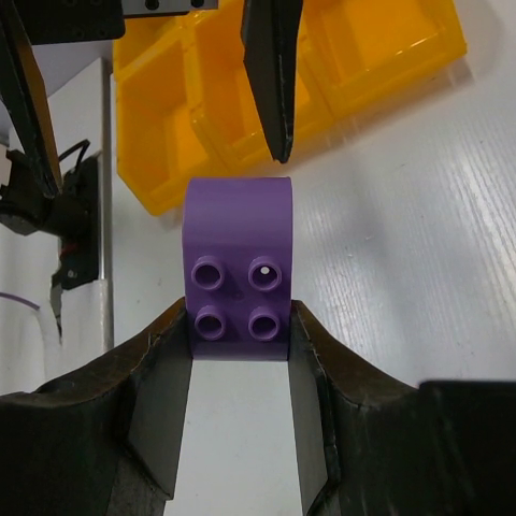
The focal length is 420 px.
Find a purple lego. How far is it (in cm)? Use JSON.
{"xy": [237, 219], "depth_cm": 12.0}
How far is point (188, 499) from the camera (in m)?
0.413
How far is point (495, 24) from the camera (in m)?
0.365
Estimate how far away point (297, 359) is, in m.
0.109
